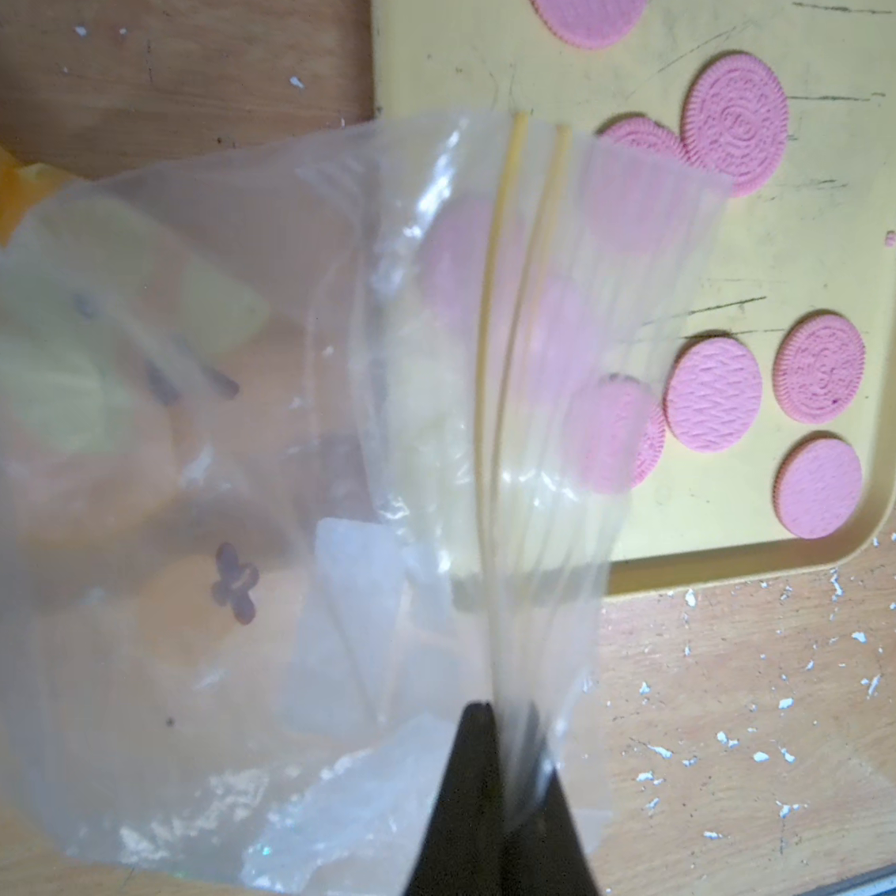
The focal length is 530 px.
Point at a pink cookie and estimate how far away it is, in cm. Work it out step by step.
Position in the image: (737, 100)
Edge pixels: (703, 169), (773, 74)
Apparent size = sqrt((773 - 703)^2 + (169 - 74)^2) = 118 px
True size ≈ 4.2 cm
Depth = focal length * true size / apparent size = 530 * 4.2 / 118 = 18.9 cm
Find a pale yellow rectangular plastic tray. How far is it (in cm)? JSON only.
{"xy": [859, 20], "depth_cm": 19.9}
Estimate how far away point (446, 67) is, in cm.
16.4
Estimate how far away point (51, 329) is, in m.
0.141
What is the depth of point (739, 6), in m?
0.185
